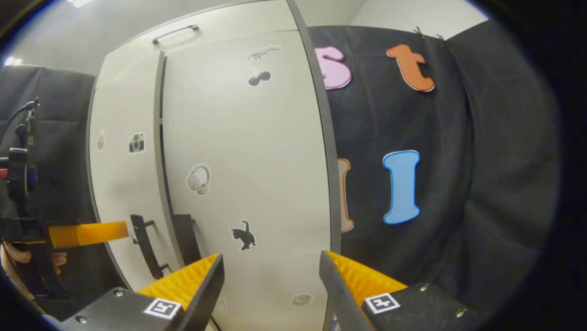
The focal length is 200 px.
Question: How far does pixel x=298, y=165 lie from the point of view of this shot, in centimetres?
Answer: About 29.5 cm.

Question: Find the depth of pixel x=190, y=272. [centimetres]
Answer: About 9.9 cm.

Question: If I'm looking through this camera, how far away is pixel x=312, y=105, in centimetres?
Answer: About 29.4 cm.

